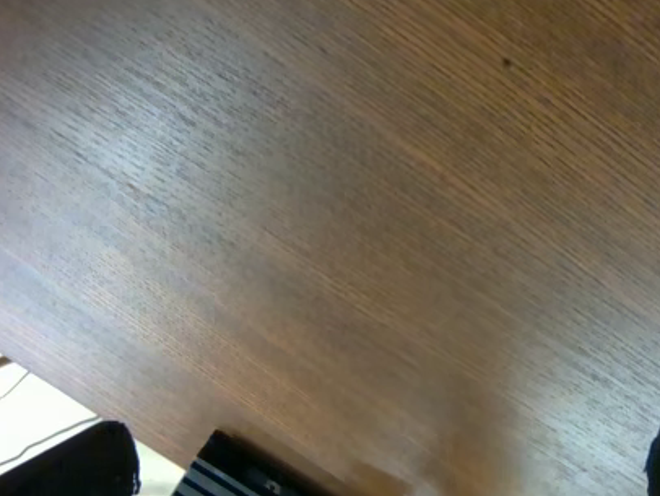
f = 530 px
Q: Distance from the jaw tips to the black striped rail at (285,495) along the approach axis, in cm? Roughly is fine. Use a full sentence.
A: The approach depth from the fingertips to the black striped rail at (285,495) is about 15 cm.
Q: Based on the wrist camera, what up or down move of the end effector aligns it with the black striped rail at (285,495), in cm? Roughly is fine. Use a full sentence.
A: The TCP, moving up or down in the tool frame to center on the black striped rail at (285,495), needs to go 19 cm down.
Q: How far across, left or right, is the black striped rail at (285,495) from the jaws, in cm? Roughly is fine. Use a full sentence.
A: The side-to-side move that centers the gripper on the black striped rail at (285,495) is 7 cm left.
